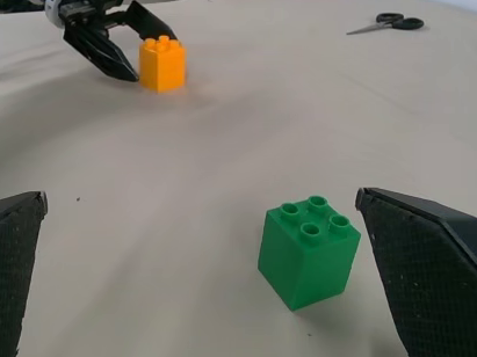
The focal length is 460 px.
**the green cube seen at (309, 249) broader than 60 mm
Write 1 for yes and 0 for no.**
0

**Which of the green cube seen at (309, 249) or the orange cube seen at (161, 64) is the shorter distance from the camera? Reply in plain English.**
Measured from the camera, the closer of the green cube seen at (309, 249) and the orange cube seen at (161, 64) is the green cube.

